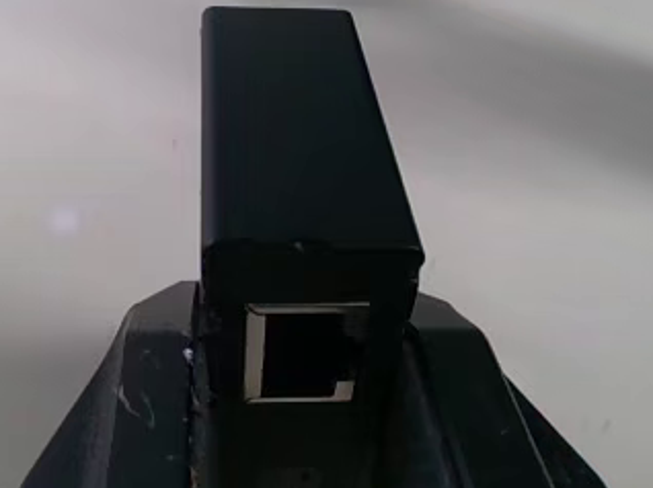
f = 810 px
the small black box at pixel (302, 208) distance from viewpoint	8 cm
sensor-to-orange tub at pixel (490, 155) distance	not in view
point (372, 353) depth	8 cm
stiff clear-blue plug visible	false
